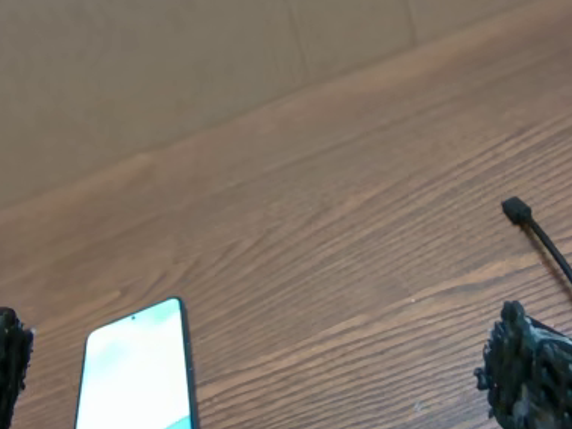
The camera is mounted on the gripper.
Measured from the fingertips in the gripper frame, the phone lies eight centimetres to the left, nineteen centimetres down and thirteen centimetres forward.
